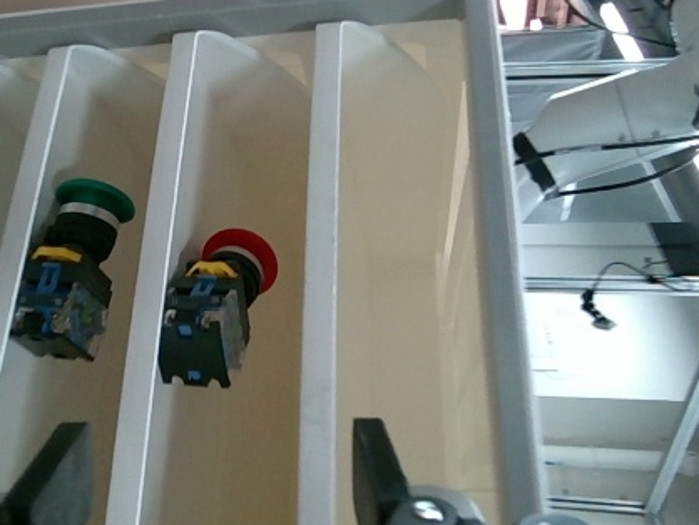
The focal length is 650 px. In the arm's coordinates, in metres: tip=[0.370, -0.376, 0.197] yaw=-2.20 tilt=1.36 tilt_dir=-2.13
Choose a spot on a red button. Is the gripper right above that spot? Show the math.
Red button: pixel (214, 306)
Going straight down, the gripper lands: left of the picture
Gap right in the picture ≈ 0.088 m
Gap up in the picture ≈ 0.020 m
Picture right, in the arm's axes = (cos(yaw), sin(yaw)) = (cos(-2.20), sin(-2.20)) = (-0.589, -0.808)
Picture up, in the arm's axes = (-sin(yaw), cos(yaw)) = (0.808, -0.589)
Move = gap right × picture right + gap up × picture up = 0.088 × (-0.589, -0.808) + 0.020 × (0.808, -0.589) = (-0.036, -0.083) m
Goal = tip + move = (0.370, -0.376) + (-0.036, -0.083) = (0.334, -0.459) m
Length of the move = √((-0.036)² + (-0.083)²) = 0.090 m
Lined up (within 0.02 m)? 0.090 ≥ 0.02, so no
